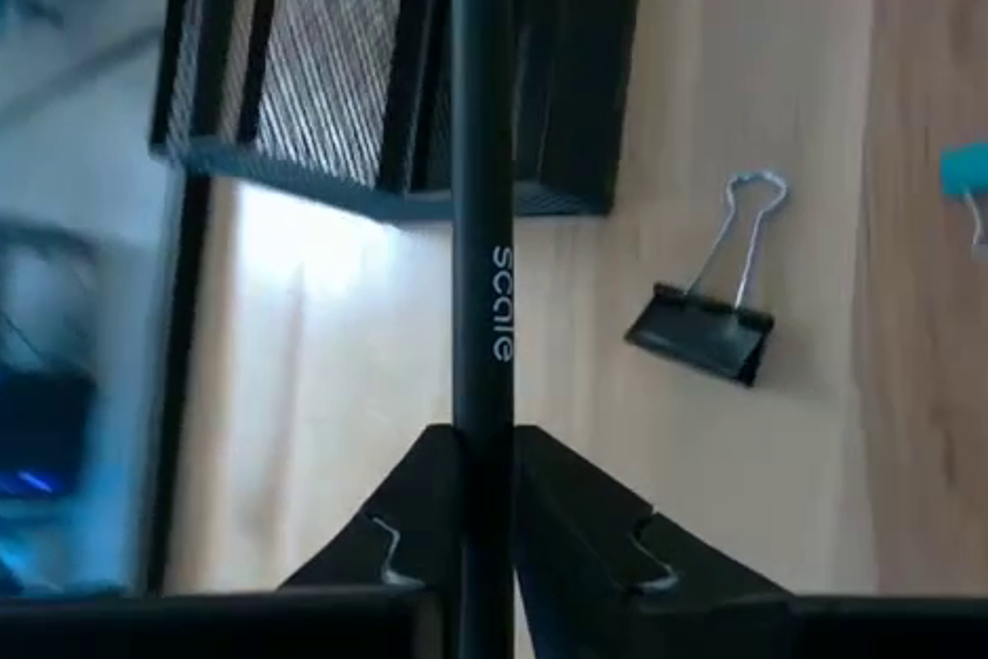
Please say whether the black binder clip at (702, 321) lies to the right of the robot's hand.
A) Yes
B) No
A

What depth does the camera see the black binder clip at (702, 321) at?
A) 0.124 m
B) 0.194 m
B

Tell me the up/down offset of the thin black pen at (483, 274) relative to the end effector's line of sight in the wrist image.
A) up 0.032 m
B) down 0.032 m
A

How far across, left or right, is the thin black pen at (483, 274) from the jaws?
left 0.004 m

